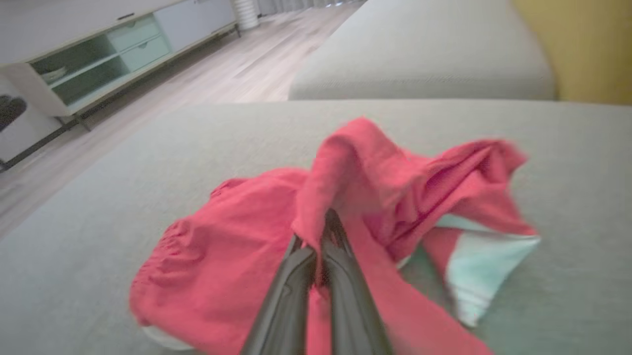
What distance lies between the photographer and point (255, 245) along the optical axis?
0.157m

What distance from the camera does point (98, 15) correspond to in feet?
5.886

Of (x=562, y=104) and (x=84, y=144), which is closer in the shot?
(x=562, y=104)

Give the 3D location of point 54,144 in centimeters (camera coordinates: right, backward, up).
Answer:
(-184.2, -162.7, 37.0)

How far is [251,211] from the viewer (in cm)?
16.5

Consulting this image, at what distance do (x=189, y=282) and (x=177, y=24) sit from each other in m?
2.734

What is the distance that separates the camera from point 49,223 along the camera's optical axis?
32.6 cm

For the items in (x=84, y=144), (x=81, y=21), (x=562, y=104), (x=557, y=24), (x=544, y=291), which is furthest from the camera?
(x=81, y=21)

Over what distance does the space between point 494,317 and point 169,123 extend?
1.831 ft

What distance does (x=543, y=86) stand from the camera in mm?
422

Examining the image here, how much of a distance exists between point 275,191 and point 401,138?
0.557ft

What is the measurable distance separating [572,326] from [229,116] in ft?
1.545

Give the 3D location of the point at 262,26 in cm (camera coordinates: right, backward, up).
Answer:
(-66.7, -297.1, 212.1)

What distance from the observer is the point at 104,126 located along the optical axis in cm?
163.2

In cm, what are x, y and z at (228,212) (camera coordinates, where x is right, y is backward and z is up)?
(-6.0, -16.5, -1.0)

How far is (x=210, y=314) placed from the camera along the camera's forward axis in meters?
0.147

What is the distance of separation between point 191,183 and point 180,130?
0.183m

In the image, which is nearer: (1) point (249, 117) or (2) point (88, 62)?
(1) point (249, 117)

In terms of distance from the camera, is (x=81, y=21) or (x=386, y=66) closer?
(x=386, y=66)

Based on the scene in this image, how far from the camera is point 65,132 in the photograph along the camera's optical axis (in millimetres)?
1742

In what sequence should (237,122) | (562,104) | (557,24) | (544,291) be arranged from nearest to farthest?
(544,291)
(562,104)
(237,122)
(557,24)

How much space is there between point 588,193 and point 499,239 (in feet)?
0.381

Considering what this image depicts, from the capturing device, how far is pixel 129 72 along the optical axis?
1.829 meters
